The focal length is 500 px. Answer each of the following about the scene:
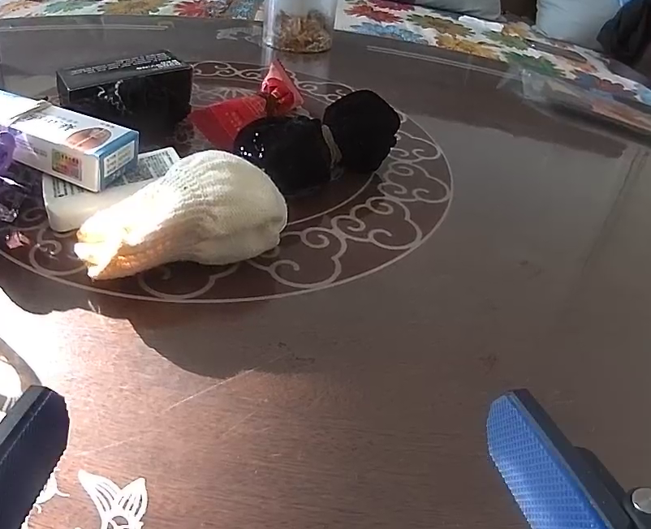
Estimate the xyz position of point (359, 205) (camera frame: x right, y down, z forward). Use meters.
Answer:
(0.021, -0.036, 0.303)

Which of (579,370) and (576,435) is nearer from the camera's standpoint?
(576,435)

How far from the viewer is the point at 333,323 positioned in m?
0.228

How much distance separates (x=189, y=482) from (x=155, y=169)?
0.600 feet

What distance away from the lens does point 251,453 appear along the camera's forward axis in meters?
0.173

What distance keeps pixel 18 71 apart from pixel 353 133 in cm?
37.6

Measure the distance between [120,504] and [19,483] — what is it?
83mm

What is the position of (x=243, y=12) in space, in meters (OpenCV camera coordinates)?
(-0.157, -0.507, 0.905)

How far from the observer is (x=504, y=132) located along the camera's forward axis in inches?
16.79

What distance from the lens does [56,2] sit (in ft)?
3.116

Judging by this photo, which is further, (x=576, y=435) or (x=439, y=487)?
(x=576, y=435)

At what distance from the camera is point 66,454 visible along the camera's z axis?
0.515 ft

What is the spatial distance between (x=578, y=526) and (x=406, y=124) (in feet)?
1.226

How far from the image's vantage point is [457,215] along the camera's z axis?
0.310m

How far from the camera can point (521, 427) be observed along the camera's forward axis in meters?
0.098

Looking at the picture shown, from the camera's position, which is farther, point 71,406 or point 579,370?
point 579,370

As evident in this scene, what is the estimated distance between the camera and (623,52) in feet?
3.485
